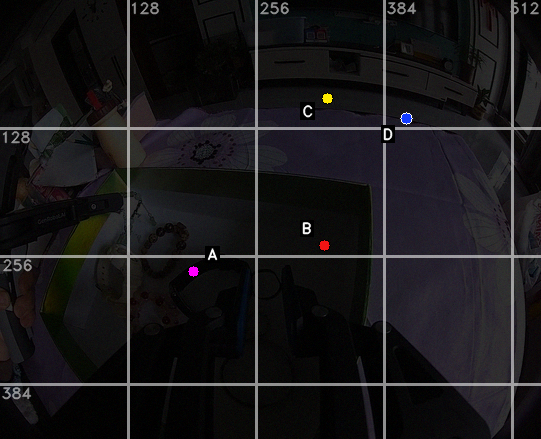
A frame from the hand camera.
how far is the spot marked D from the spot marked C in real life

About 58.4 cm.

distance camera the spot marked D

About 106.2 cm.

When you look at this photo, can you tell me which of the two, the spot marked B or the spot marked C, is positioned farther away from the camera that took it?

The spot marked C.

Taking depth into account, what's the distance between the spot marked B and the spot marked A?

About 12.0 cm.

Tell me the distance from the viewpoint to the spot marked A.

About 17.4 cm.

